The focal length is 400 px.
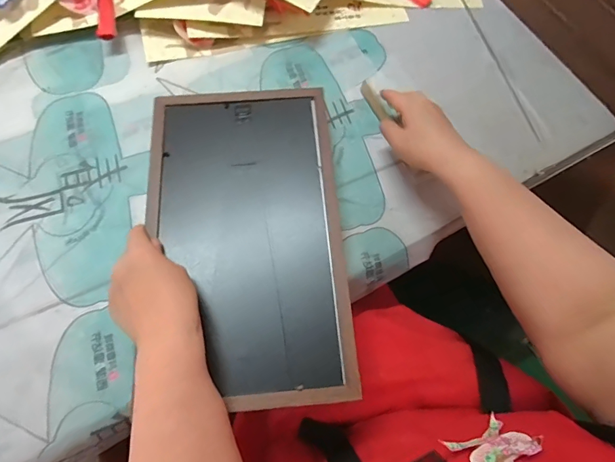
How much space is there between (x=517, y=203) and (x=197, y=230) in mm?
312

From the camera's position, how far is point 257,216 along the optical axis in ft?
1.39

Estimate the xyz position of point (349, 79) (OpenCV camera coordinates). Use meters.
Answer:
(0.059, -0.211, 0.558)

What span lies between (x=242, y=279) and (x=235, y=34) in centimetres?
37.4

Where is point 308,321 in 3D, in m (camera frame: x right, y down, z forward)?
(0.001, 0.086, 0.384)

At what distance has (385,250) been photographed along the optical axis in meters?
0.46

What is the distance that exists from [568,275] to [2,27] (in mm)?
751

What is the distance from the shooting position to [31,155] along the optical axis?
49.6 cm

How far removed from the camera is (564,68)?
1.837ft

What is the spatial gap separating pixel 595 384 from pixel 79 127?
23.78 inches

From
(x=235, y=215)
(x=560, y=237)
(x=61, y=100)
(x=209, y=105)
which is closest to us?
(x=560, y=237)

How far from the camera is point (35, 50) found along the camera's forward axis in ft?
1.85

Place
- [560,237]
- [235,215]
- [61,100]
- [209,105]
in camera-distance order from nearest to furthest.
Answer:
[560,237] < [235,215] < [209,105] < [61,100]

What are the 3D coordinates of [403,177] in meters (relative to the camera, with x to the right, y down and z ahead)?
(0.117, -0.065, 0.489)

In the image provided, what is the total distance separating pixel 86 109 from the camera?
52.5 centimetres

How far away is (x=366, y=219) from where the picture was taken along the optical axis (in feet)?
1.53

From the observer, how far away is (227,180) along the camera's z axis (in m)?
0.44

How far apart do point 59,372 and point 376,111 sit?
18.44 inches

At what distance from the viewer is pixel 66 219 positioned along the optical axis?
0.47m

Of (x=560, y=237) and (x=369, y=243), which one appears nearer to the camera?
(x=560, y=237)

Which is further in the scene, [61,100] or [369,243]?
[61,100]

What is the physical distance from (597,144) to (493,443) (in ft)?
1.35
